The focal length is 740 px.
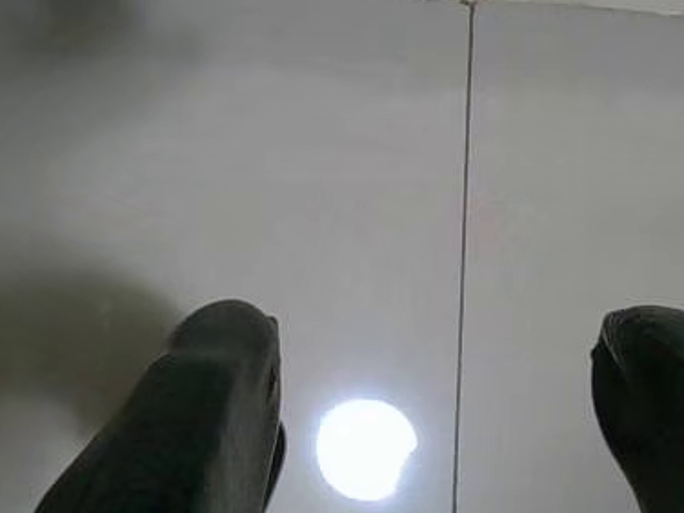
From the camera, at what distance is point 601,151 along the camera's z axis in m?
0.724

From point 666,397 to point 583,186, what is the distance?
0.679m

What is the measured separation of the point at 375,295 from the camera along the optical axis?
70.0 cm

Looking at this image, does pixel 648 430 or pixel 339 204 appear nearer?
pixel 648 430

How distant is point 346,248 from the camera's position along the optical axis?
697 mm

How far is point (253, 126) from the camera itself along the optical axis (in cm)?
68.6

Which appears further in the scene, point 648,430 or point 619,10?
point 619,10

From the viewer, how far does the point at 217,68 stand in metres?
0.682

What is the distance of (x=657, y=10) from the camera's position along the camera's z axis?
0.690 meters

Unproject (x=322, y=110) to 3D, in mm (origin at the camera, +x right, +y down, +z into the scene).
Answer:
(-18, -137, 694)

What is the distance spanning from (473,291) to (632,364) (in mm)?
629

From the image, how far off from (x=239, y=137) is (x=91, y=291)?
192mm

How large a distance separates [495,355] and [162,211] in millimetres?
342

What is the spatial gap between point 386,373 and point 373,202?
0.163 m

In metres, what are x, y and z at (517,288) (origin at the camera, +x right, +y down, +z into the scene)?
(0.171, 0.031, 0.714)

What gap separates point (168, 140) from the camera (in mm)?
677

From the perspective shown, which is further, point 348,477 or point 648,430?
point 348,477

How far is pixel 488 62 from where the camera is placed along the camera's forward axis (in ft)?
2.337

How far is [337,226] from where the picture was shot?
0.696 m

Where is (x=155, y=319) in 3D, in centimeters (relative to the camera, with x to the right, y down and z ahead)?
(-16.9, 5.7, 67.7)

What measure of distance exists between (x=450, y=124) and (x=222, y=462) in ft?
2.189
